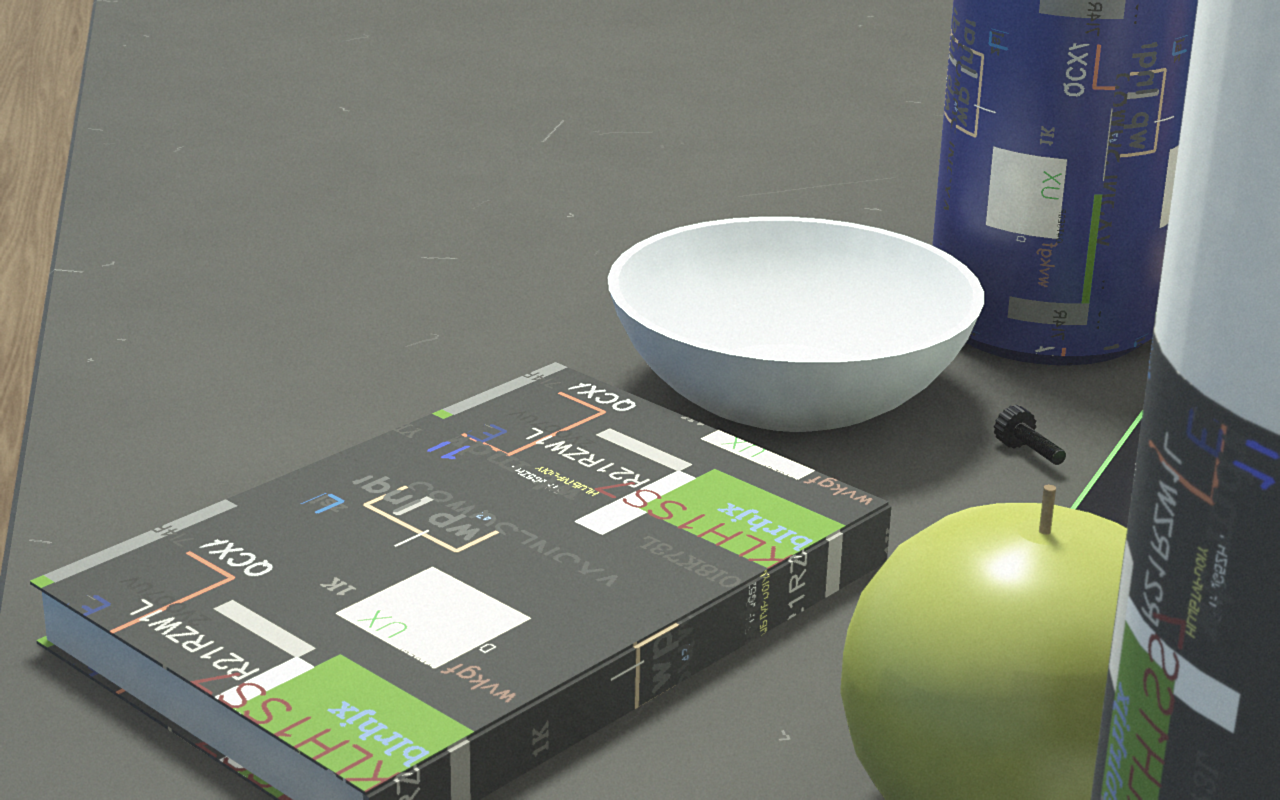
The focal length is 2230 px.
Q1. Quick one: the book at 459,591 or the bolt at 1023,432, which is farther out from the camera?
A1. The bolt, it's more distant.

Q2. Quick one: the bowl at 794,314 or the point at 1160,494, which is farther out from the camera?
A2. The bowl at 794,314, it's more distant.

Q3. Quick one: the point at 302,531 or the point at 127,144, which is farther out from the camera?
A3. The point at 127,144, it's more distant.

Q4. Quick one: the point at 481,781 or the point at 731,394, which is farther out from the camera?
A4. The point at 731,394, it's more distant.

